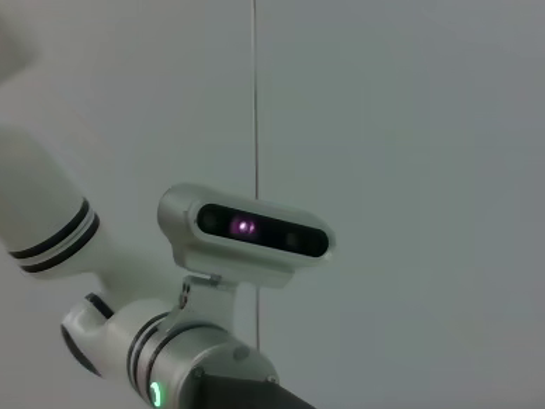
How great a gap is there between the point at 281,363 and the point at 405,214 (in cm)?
19.1

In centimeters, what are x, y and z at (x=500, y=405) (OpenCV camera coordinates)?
(23.9, 21.0, 87.6)

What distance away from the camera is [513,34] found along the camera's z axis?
83.3 centimetres

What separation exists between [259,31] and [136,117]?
0.137 m

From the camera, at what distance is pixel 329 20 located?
803 mm

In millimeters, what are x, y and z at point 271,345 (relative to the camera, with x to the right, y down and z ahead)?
(-1, 138, 826)

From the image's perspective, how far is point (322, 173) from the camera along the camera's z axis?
2.683 feet

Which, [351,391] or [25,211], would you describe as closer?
[25,211]

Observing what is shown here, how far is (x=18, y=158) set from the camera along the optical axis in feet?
1.581

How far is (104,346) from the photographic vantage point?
509 millimetres

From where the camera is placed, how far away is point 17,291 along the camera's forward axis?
2.567 ft

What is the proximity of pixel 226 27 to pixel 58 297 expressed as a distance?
291mm

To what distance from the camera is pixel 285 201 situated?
0.814 m

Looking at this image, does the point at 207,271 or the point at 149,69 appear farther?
the point at 149,69

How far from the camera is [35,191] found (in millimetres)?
486

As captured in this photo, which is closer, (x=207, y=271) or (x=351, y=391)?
(x=207, y=271)

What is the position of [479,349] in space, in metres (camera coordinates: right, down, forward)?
(0.214, 0.149, 0.865)

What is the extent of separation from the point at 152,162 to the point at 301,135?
142mm

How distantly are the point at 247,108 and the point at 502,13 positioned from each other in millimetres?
264

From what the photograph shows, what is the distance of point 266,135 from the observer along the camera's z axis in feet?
2.641

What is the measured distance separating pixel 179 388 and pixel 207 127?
0.396 metres
